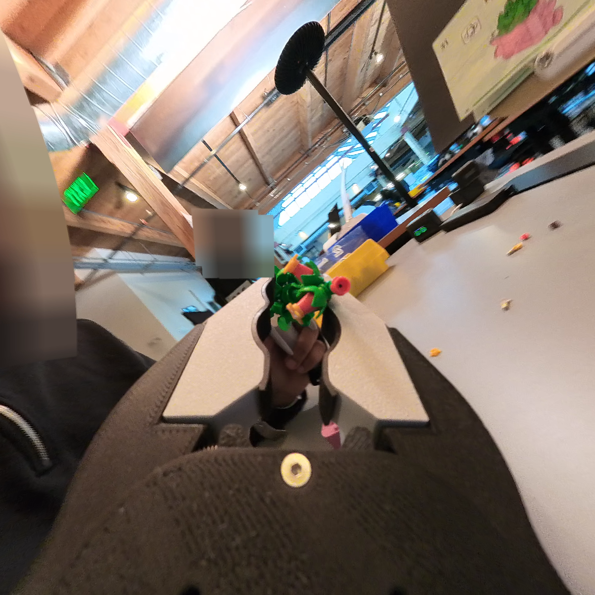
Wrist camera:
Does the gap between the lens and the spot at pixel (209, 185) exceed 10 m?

No

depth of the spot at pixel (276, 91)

Around 3.36 m

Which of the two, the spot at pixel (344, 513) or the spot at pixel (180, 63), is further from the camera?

The spot at pixel (180, 63)

